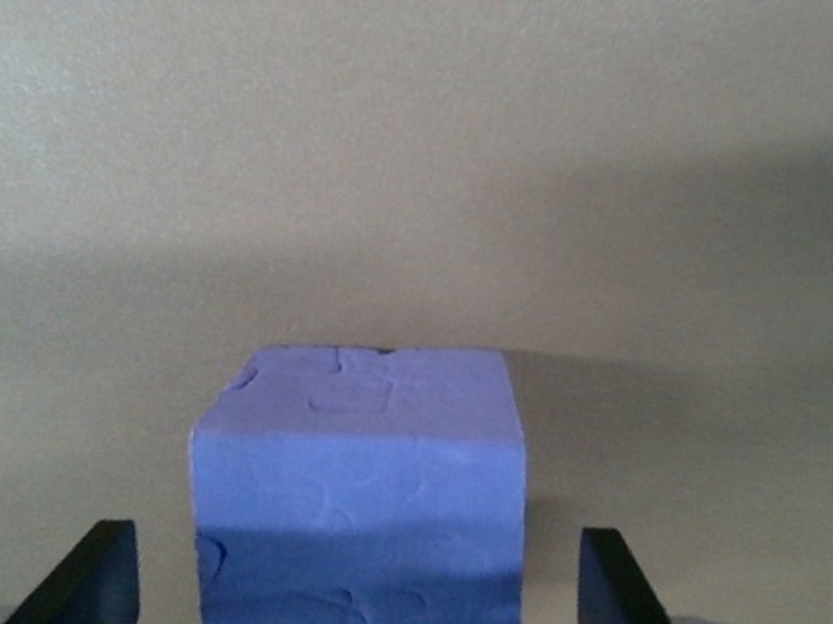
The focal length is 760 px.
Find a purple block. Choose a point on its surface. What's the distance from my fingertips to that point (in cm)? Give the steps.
Where the fingertips would meet: at (359, 565), depth ≈ 16.4 cm
Purple block: at (358, 474), depth ≈ 12.8 cm
Ahead = object depth - fingertip depth = 12.8 - 16.4 = -3.6 cm
Right of the fingertips ≈ 0.2 cm
Down from the fingertips ≈ -2.9 cm
Distance = √(ahead² + right² + down²) = √((-3.6)² + 0.2² + (-2.9)²) = 4.6 cm
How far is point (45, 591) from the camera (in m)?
0.121
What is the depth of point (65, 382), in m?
0.192
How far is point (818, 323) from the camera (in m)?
0.183
